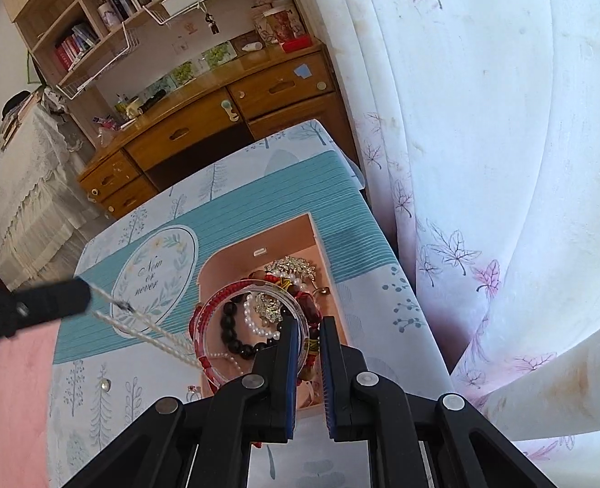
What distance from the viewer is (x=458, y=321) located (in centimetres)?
53.8

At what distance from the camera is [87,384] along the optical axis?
36.5 centimetres

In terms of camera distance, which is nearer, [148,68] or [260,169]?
[260,169]

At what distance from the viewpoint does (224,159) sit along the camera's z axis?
0.65 metres

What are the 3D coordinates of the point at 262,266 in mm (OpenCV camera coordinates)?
(-54, 31, 395)

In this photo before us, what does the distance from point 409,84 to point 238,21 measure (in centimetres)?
160.9

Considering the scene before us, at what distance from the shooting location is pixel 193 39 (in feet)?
4.36

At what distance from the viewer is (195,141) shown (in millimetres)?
1183

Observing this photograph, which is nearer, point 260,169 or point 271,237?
point 271,237

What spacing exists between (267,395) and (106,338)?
52.0 centimetres

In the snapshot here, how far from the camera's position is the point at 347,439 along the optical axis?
0.06 metres

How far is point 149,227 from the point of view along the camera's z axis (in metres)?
0.59

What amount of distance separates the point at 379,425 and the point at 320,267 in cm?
30.4

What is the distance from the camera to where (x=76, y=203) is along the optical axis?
128.4 centimetres

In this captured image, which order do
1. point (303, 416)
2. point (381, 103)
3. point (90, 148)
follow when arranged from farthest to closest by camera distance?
1. point (90, 148)
2. point (381, 103)
3. point (303, 416)

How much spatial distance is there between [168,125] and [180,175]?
28.4cm

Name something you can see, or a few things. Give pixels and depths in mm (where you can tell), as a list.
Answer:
- white cord (160, 346)
- peach jewelry box (280, 233): 368 mm

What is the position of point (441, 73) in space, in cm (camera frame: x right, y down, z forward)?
(15.5, -19.1, 23.5)
